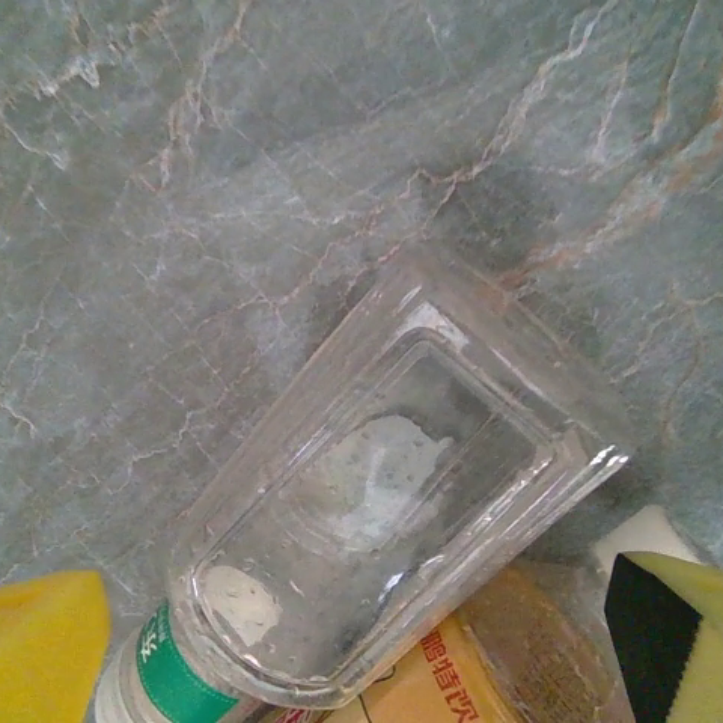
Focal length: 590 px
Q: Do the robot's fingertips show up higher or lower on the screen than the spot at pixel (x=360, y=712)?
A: higher
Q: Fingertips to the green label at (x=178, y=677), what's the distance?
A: 3.3 inches
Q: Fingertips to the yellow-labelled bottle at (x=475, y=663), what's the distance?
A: 2.0 inches
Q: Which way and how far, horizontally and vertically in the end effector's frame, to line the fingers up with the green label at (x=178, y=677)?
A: 1.7 inches to the left; 2.6 inches down
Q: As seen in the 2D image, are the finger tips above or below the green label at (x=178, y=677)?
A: above
